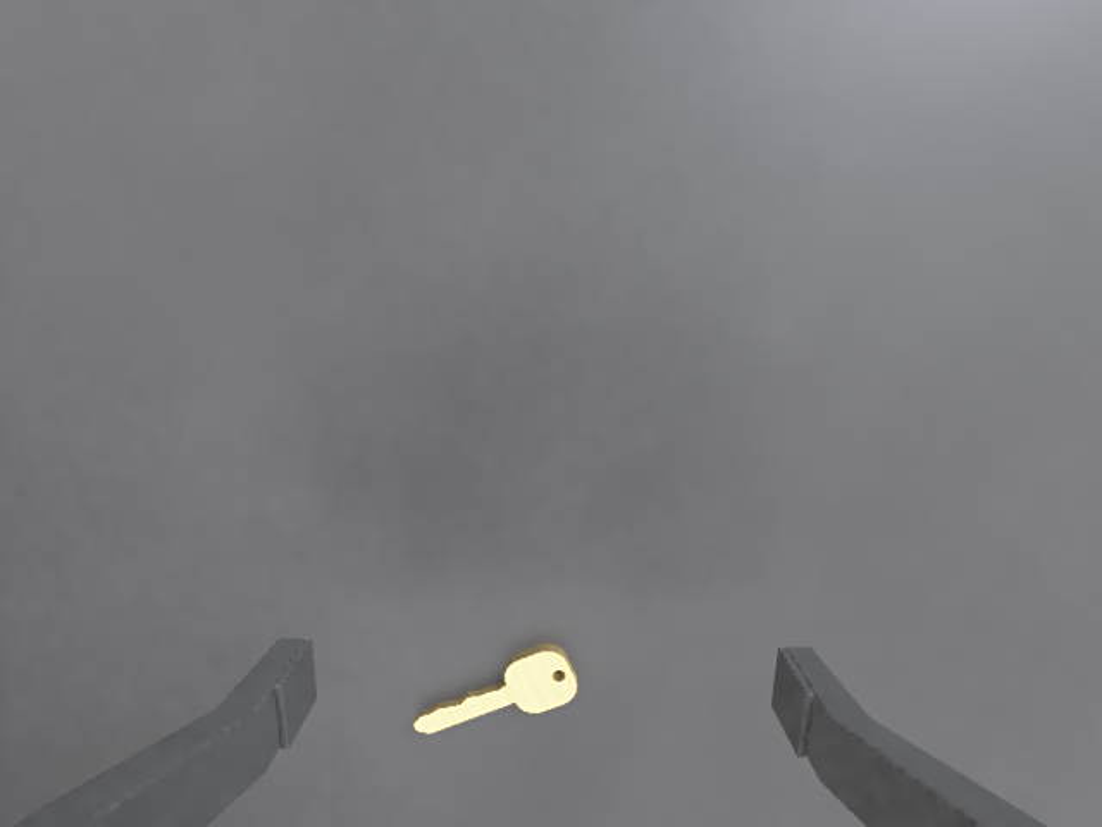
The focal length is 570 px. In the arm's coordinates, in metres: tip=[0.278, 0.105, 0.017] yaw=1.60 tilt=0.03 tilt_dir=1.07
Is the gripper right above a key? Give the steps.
Key: at (519, 688)
Where the gripper would land: (542, 594)
Offset right in the image ≈ -0.007 m
Offset up in the image ≈ -0.029 m
Image right, in the arm's axes = (cos(yaw), sin(yaw)) = (cos(1.60), sin(1.60)) = (-0.029, 1.000)
Image up, in the arm's axes = (-sin(yaw), cos(yaw)) = (-1.000, -0.029)
Move = offset right * image right + offset up * image up = -0.007 * (-0.029, 1.000) + (-0.029) * (-1.000, -0.029) = (0.029, -0.006) m
Goal = tip + move = (0.278, 0.105) + (0.029, -0.006) = (0.307, 0.099) m
Distance to move = sqrt(0.029^2 + (-0.006)^2) = 0.030 m
Lined up (within 0.02 m)? 0.030 >= 0.02, so no
